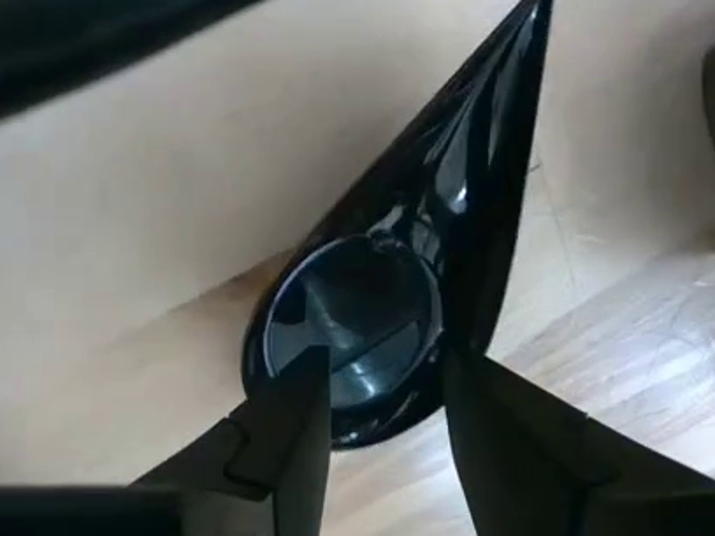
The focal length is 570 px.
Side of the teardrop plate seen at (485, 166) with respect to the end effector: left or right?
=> Right!
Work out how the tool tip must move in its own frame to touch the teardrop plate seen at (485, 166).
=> 0.7 inches right, 1.5 inches up, 0.5 inches forward
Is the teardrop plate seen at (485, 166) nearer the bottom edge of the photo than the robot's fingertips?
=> No
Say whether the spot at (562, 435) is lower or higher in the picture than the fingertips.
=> Lower
